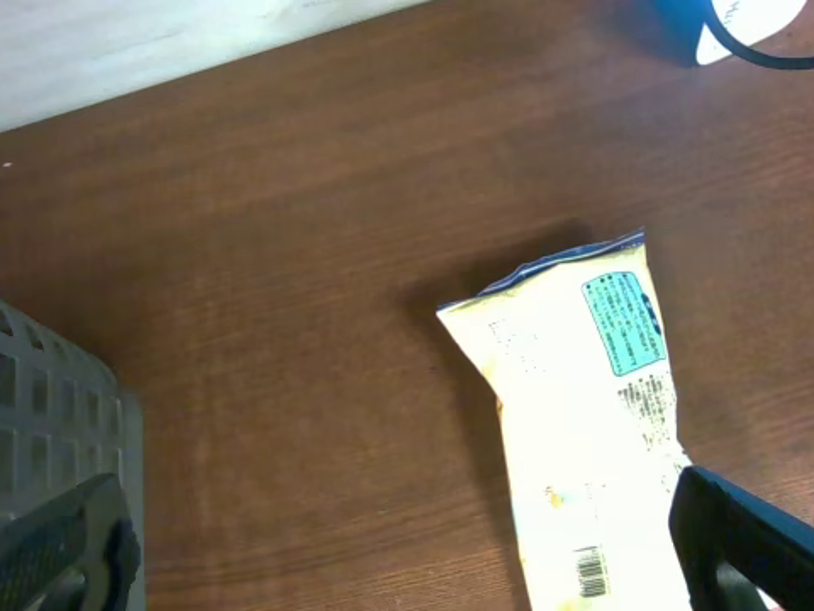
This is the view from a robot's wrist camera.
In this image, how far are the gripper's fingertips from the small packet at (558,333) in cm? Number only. 24.7
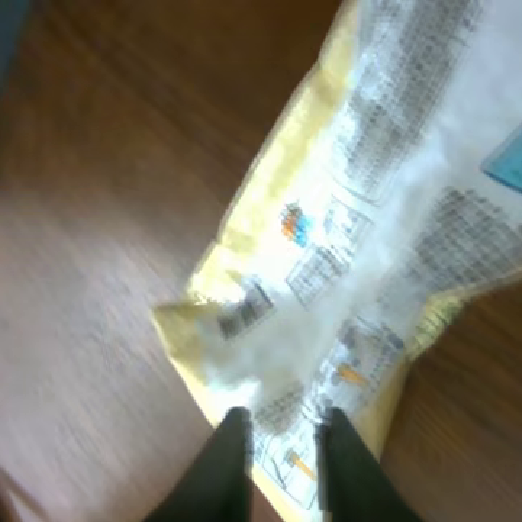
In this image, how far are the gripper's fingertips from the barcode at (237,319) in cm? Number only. 10.7
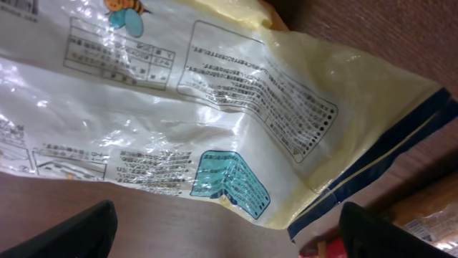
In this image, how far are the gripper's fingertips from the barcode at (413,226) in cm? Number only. 19.9
